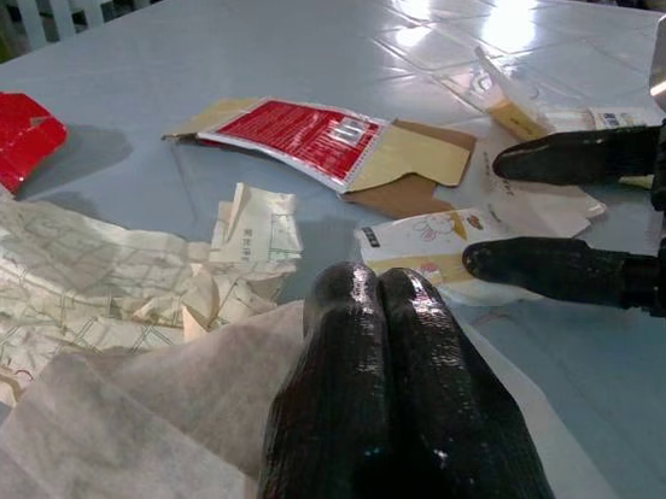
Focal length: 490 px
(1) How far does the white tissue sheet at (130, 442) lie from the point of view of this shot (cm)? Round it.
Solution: 11 centimetres, roughly.
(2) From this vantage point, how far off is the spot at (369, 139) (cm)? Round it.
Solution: Looks like 30 centimetres.
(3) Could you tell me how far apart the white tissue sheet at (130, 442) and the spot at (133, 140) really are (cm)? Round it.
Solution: Straight line: 23 centimetres.
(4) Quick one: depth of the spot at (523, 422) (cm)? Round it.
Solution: Looks like 6 centimetres.
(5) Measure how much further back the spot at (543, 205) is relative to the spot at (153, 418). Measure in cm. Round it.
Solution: 15 centimetres.
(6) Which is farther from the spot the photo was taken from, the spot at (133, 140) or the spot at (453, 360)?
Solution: That's the spot at (133, 140).
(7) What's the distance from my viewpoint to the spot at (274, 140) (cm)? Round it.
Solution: 28 centimetres.
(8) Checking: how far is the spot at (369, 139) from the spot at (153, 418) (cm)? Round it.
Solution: That's roughly 22 centimetres.
